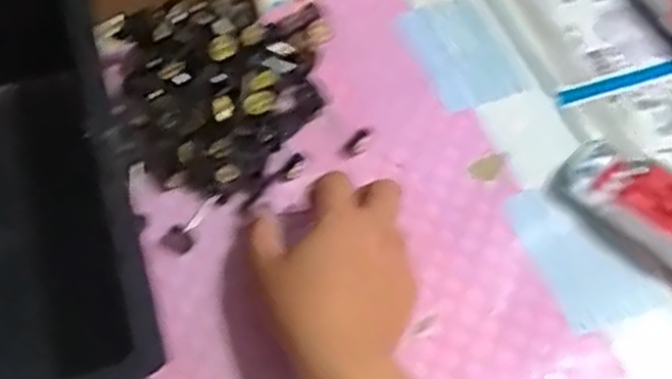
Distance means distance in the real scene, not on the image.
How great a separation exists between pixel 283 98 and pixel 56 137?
16.4 centimetres

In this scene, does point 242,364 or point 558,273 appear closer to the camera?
point 242,364

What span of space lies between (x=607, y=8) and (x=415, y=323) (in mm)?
332

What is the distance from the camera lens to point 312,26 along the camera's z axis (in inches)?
23.07

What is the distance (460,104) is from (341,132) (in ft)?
0.315

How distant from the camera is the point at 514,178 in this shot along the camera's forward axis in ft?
1.869

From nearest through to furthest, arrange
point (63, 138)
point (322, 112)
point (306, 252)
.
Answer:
point (306, 252) → point (63, 138) → point (322, 112)

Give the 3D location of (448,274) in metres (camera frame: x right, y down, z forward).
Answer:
(0.075, 0.057, 0.523)

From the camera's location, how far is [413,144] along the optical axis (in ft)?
1.903

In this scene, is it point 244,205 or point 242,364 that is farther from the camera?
point 244,205

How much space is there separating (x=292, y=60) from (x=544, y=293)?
255 millimetres

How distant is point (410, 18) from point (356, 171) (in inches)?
6.16

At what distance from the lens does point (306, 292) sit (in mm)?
445

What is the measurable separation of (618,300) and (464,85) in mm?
198

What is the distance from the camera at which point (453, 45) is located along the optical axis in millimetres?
632

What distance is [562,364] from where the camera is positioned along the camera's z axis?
497mm

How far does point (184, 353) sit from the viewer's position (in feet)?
1.603

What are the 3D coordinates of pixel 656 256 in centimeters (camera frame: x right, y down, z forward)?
(21.6, 4.6, 53.6)

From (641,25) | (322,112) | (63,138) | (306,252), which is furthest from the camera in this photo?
(641,25)

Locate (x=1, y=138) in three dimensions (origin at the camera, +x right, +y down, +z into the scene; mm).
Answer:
(-237, -36, 542)

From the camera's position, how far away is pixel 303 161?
55.7 cm

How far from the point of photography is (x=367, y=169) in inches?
22.32

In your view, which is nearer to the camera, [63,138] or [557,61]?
[63,138]
